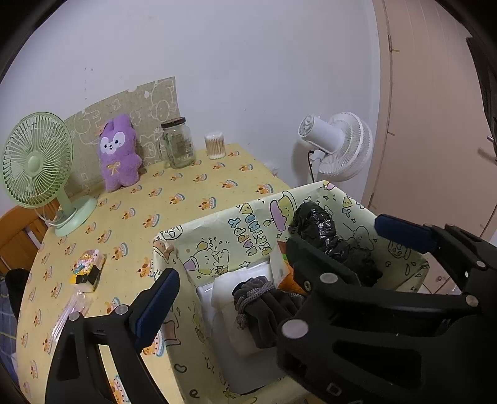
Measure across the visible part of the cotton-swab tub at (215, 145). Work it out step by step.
Physical size ≈ 5.7 cm
Edges: (205, 147), (225, 144)
Size in the image = sqrt((225 - 205)^2 + (147 - 144)^2) = 20 px
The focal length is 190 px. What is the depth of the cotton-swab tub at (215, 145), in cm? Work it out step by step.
Distance from the camera = focal length * physical size / size in the image = 190 * 5.7 / 20 = 54.1 cm
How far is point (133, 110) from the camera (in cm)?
44.4
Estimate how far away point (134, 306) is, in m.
0.07
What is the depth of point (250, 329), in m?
0.13
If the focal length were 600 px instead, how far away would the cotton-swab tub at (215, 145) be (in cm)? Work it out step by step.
Distance from the camera = focal length * physical size / size in the image = 600 * 5.7 / 20 = 171.0 cm
